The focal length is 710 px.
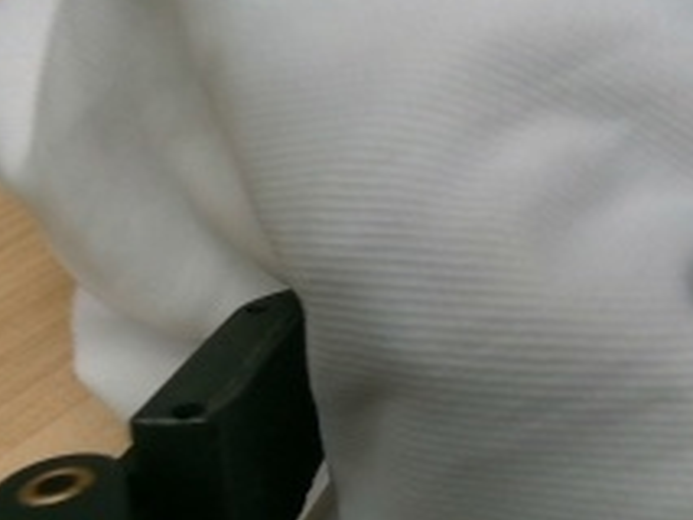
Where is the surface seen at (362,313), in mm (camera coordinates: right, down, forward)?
(1, 4, 57)

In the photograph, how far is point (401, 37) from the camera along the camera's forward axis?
0.189 feet

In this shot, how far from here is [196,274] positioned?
97 millimetres

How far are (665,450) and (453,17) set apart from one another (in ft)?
0.13

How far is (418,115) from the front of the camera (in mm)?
56

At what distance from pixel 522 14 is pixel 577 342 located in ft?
0.09

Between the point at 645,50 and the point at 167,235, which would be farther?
the point at 167,235

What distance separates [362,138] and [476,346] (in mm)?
19

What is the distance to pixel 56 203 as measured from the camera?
0.312ft

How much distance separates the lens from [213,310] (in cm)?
9.8

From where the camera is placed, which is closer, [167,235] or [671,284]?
[671,284]

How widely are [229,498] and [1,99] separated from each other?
60 millimetres

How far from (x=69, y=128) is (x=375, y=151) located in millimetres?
50

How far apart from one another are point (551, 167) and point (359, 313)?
0.02 meters

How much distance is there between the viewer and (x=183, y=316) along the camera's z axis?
0.10 m

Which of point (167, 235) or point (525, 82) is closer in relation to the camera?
point (525, 82)

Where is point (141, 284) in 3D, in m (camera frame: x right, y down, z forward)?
(-0.026, 0.003, 0.098)

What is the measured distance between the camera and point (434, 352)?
0.06 meters

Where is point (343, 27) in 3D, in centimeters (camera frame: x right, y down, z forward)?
(0.0, -1.9, 6.0)

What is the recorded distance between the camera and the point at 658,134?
0.05 meters

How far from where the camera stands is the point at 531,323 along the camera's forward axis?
2.06 inches
